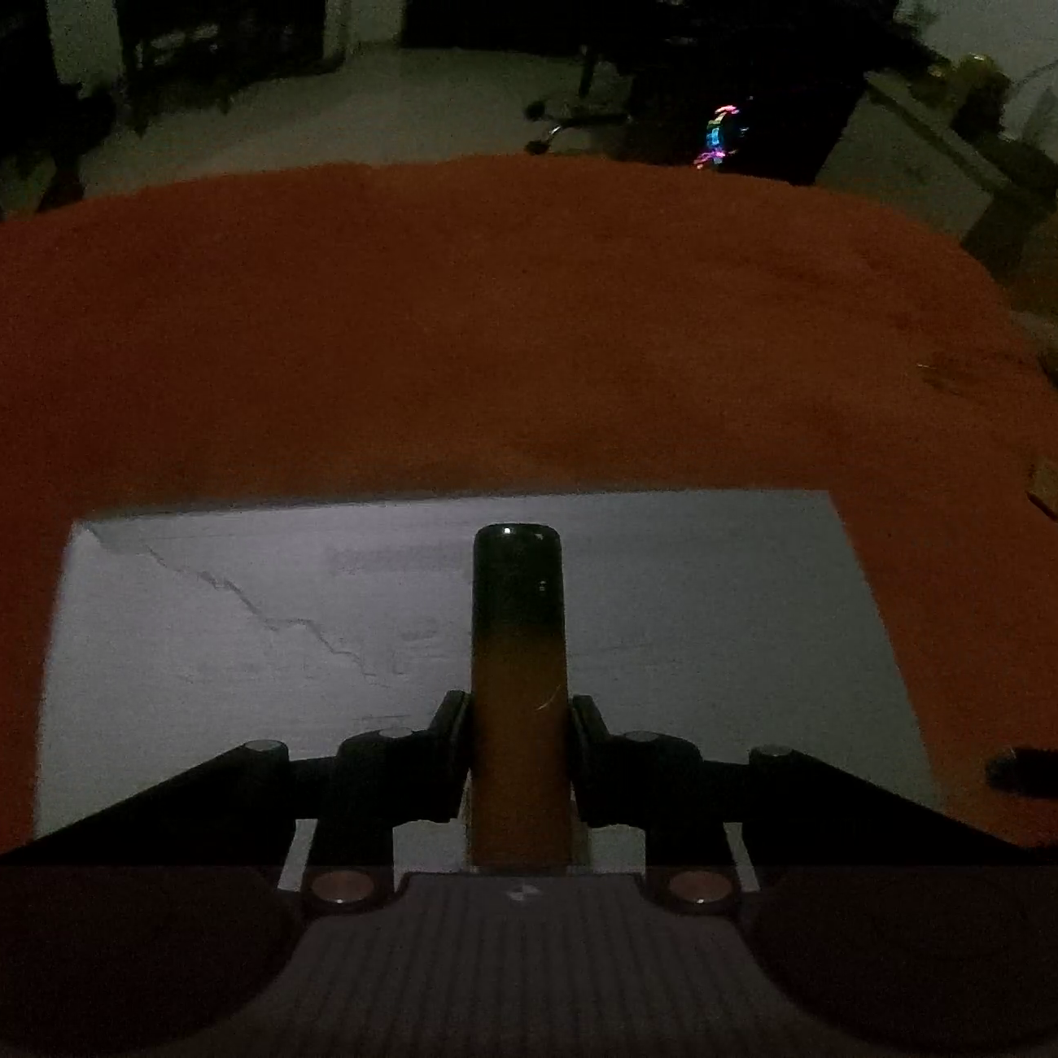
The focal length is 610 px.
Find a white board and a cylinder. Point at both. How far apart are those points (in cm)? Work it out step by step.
White board: pixel (243, 692), depth ≈ 19.3 cm
Cylinder: pixel (518, 636), depth ≈ 14.6 cm
Gap in the image plane ≈ 10.1 cm
Depth gap = 19.3 - 14.6 = 4.7 cm
Straight-line distance = √(gap in the image plane² + depth gap²) = √(10.1² + 4.7²) = 11.1 cm
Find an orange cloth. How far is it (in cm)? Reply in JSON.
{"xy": [447, 326], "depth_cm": 34.0}
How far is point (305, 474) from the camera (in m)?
0.277
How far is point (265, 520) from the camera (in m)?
0.222
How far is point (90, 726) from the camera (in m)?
0.174
